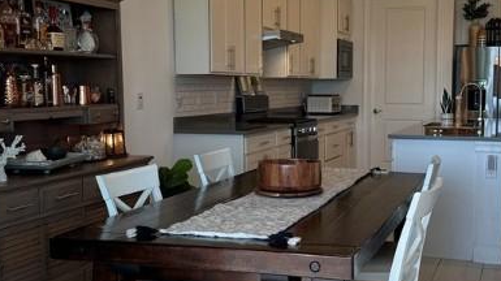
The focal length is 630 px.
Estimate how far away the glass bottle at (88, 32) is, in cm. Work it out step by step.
Opposite edges: (87, 11), (87, 53)
True size ≈ 24.8 cm
Size in the image = 53 − 11 = 42 px
Distance from the camera = focal length × true size / size in the image = 630 × 24.8 / 42 = 372.0 cm
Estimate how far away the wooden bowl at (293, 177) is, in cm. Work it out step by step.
Opposite edges: (257, 177), (322, 177)
True size ≈ 28.0 cm
Size in the image = 322 − 257 = 65 px
Distance from the camera = focal length × true size / size in the image = 630 × 28.0 / 65 = 271.4 cm
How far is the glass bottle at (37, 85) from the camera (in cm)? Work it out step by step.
Opposite edges: (38, 64), (38, 107)
True size ≈ 22.9 cm
Size in the image = 107 − 64 = 43 px
Distance from the camera = focal length × true size / size in the image = 630 × 22.9 / 43 = 335.5 cm
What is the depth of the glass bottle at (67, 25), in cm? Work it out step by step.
Opposite edges: (63, 5), (72, 50)
True size ≈ 26.5 cm
Size in the image = √((72 − 63)² + (50 − 5)²) = 46 px
Distance from the camera = focal length × true size / size in the image = 630 × 26.5 / 46 = 362.9 cm
